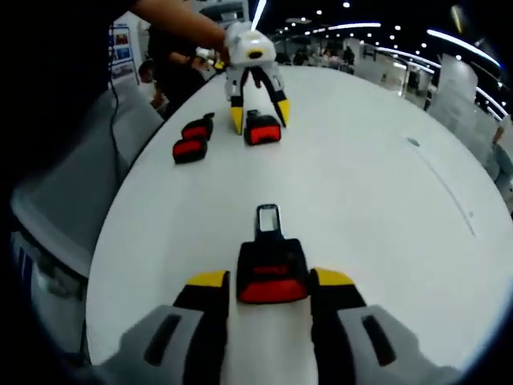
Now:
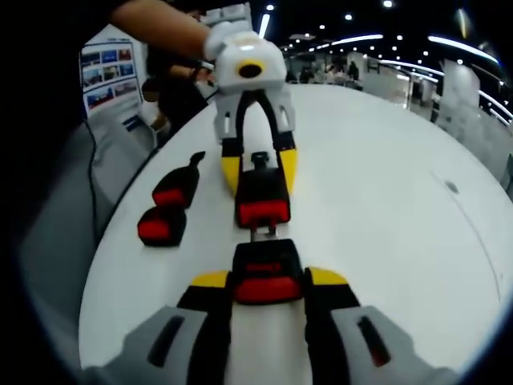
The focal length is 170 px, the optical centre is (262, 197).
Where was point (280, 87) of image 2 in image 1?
[272, 64]
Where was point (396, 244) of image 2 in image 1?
[354, 160]
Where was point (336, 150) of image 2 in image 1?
[315, 111]
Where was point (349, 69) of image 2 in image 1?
[344, 54]
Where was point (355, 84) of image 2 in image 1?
[349, 68]
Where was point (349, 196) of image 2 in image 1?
[320, 134]
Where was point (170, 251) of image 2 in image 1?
[195, 165]
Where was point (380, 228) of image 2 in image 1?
[341, 150]
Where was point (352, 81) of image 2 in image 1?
[346, 65]
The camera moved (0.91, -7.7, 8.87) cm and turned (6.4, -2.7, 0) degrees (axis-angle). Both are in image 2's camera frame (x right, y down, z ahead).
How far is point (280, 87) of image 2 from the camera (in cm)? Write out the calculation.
In image 1: (272, 64)
Lens distortion: too large to triangulate
Estimated depth ≈ 16.0 cm
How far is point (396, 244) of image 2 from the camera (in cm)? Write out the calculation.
In image 1: (354, 160)
Lens distortion: too large to triangulate
Estimated depth ≈ 12.6 cm
